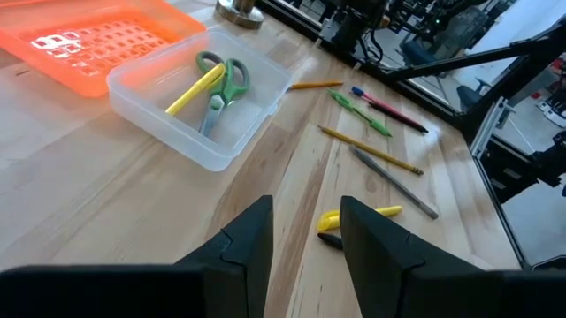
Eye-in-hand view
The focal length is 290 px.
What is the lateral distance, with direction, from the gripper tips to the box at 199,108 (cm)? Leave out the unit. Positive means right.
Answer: -10.7
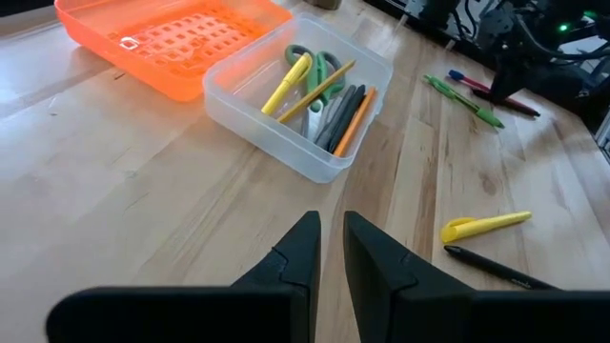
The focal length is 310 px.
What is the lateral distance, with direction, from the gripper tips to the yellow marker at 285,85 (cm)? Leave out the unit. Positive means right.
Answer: -3.2
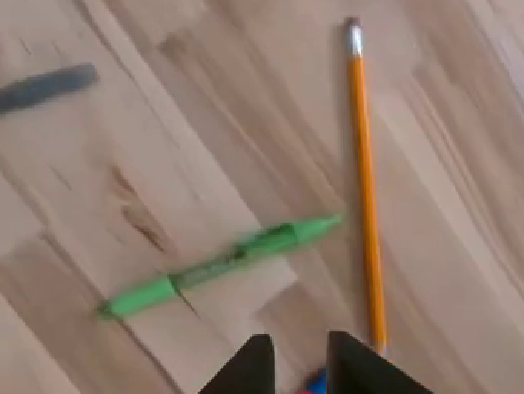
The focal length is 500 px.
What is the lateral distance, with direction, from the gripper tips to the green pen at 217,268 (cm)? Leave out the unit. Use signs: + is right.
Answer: -2.8
